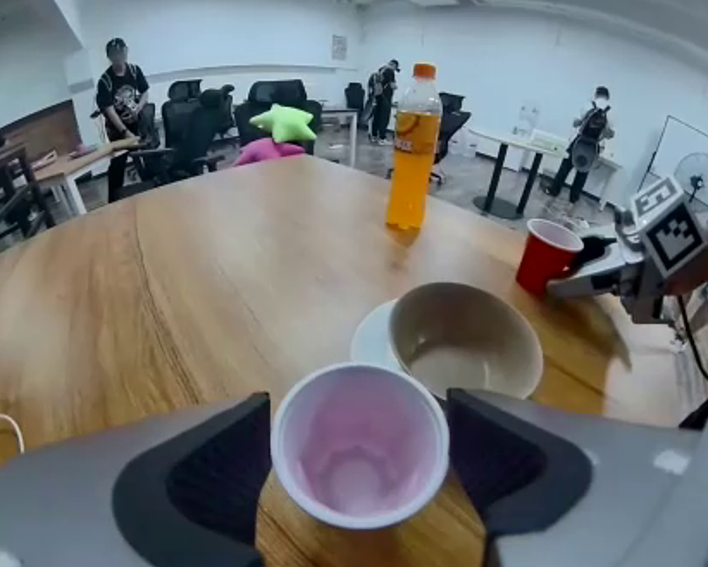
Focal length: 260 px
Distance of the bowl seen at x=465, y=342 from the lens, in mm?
224 millimetres
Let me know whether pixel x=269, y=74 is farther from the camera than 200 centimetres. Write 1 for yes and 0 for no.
1
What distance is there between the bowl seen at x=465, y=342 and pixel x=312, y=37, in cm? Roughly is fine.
642 centimetres
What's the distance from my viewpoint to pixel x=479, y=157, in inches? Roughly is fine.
172 inches
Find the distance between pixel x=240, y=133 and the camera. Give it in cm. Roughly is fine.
131 centimetres
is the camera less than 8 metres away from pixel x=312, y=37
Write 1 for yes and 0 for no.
1
